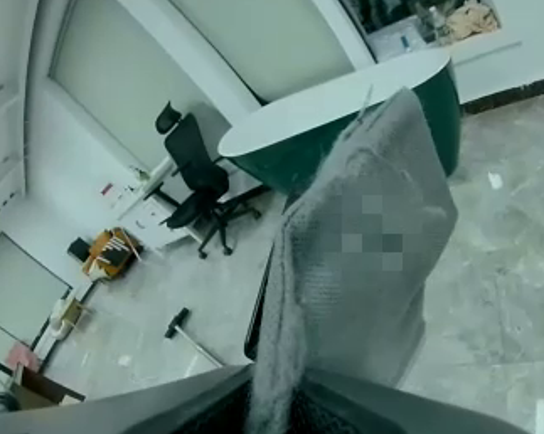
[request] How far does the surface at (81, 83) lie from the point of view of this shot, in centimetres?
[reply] ~227.6 centimetres
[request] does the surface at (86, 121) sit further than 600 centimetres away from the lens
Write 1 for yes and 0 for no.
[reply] 0
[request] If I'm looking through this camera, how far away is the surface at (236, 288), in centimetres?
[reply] ~157.7 centimetres
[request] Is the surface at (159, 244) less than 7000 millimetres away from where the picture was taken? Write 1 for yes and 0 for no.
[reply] 1
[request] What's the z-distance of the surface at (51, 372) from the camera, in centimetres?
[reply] ~315.0 centimetres
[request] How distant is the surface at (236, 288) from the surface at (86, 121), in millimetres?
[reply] ~2710 millimetres
